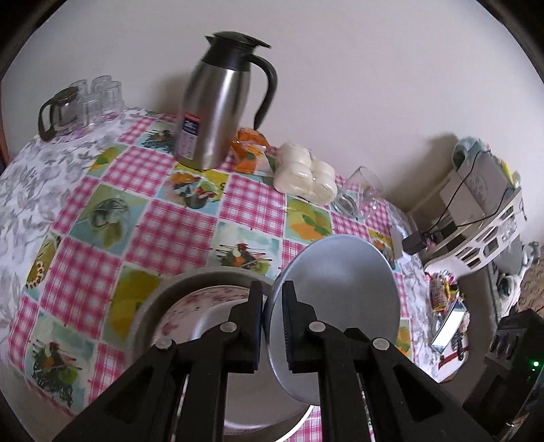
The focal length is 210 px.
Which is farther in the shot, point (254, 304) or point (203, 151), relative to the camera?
point (203, 151)

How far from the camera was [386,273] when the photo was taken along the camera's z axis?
5.69 inches

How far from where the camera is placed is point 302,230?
41.6 centimetres

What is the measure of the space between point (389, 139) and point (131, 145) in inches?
27.24

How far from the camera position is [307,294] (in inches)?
5.89

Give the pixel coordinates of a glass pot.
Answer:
(61,112)

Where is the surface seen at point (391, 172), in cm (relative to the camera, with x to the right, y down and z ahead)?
(41.1, -21.1, 60.6)

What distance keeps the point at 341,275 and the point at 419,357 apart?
47.9 cm

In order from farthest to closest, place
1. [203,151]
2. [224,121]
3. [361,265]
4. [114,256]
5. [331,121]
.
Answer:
[331,121]
[203,151]
[224,121]
[114,256]
[361,265]

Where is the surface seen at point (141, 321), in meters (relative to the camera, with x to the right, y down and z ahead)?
(-0.132, 0.089, 0.169)

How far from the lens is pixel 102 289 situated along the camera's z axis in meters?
0.21

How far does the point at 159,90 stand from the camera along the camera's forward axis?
41.1 centimetres

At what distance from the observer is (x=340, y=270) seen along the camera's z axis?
6.07 inches

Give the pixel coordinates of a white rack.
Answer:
(482, 231)

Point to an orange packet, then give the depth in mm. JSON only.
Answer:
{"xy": [250, 149], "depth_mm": 424}

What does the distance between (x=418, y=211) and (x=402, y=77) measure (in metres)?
0.55

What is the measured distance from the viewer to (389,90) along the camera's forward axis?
39.3cm

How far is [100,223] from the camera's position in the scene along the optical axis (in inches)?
9.95

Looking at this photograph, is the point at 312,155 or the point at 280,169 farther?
the point at 312,155

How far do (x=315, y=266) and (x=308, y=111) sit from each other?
1.571 feet

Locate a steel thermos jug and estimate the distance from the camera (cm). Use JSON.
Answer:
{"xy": [217, 101], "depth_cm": 29.1}

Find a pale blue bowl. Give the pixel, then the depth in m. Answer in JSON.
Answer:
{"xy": [340, 292], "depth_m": 0.157}

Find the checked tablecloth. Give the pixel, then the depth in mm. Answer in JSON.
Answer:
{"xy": [163, 231], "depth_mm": 298}
